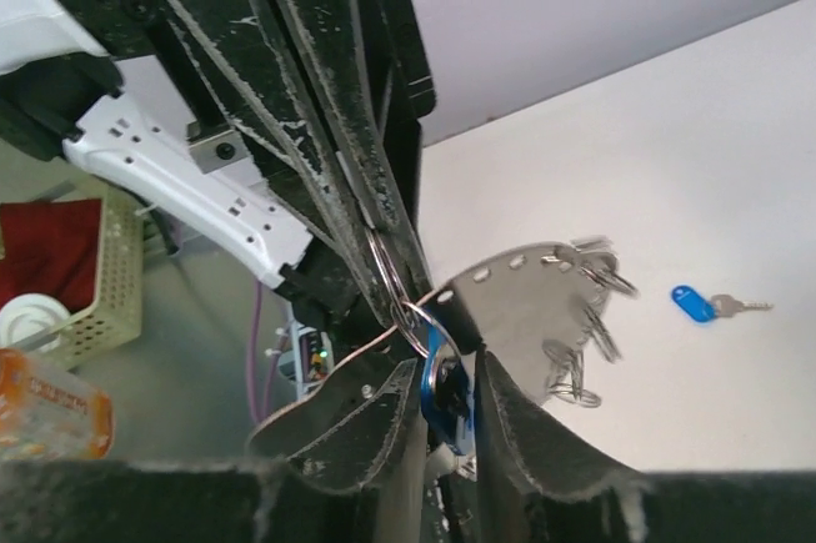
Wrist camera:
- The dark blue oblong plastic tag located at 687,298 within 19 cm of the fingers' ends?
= No
